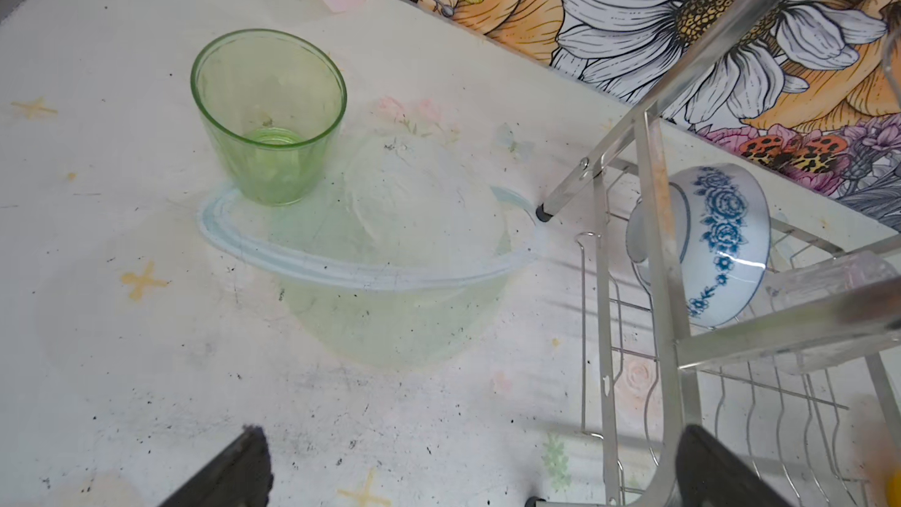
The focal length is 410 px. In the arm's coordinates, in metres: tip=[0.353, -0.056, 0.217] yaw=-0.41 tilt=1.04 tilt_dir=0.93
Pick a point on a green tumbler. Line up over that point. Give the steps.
Green tumbler: pixel (284, 70)
Going straight down, the gripper lands at: (348, 471)
Error right in the image ≈ -0.085 m
Error up in the image ≈ 0.217 m
Image right, in the arm's axes = (cos(yaw), sin(yaw)) = (cos(-0.41), sin(-0.41)) = (0.917, -0.399)
Image up, in the arm's axes = (-sin(yaw), cos(yaw)) = (0.399, 0.917)
Move = error right × image right + error up × image up = -0.085 × (0.917, -0.399) + 0.217 × (0.399, 0.917) = (0.009, 0.233) m
Target = tip + move = (0.353, -0.056) + (0.009, 0.233) = (0.362, 0.177) m
Length of the move = √(0.009² + 0.233²) = 0.233 m
Lined up already (within 0.02 m)? 0.233 ≥ 0.02, so no
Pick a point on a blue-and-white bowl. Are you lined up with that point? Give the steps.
Blue-and-white bowl: pixel (718, 198)
Going straight down, the gripper lands at: (348, 471)
Error right in the image ≈ 0.202 m
Error up in the image ≈ 0.147 m
Image right, in the arm's axes = (cos(yaw), sin(yaw)) = (cos(-0.41), sin(-0.41)) = (0.917, -0.399)
Image up, in the arm's axes = (-sin(yaw), cos(yaw)) = (0.399, 0.917)
Move = error right × image right + error up × image up = 0.202 × (0.917, -0.399) + 0.147 × (0.399, 0.917) = (0.244, 0.054) m
Target = tip + move = (0.353, -0.056) + (0.244, 0.054) = (0.597, -0.002) m
Length of the move = √(0.244² + 0.054²) = 0.250 m
Lined up (within 0.02 m)? 0.250 ≥ 0.02, so no
